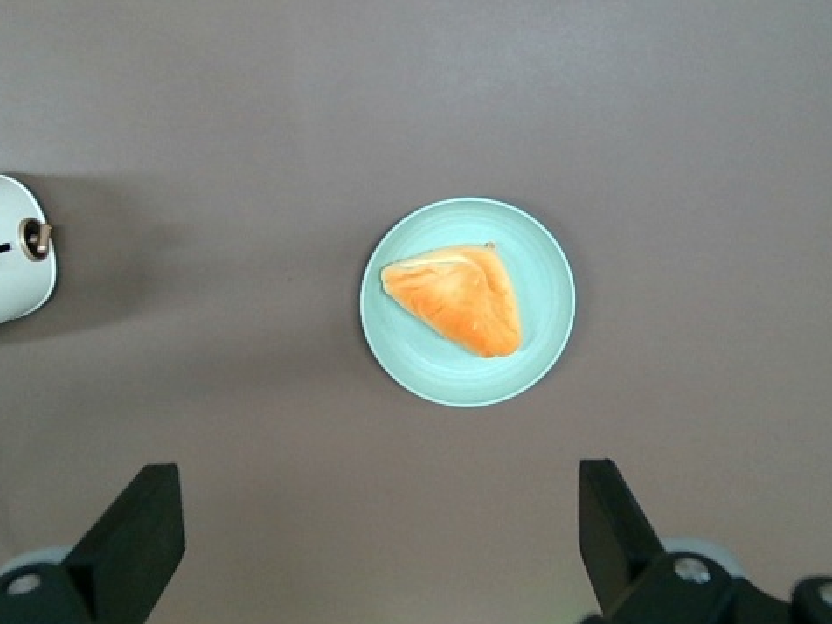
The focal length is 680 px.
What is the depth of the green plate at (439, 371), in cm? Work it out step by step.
Physical size ≈ 19.9 cm
Opposite edges: (360, 302), (574, 302)
Size in the image = 574 - 360 = 214 px
Distance = focal length * physical size / size in the image = 680 * 19.9 / 214 = 63.2 cm
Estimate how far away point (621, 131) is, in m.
0.628
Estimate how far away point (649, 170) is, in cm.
63.3
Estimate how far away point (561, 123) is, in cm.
62.6
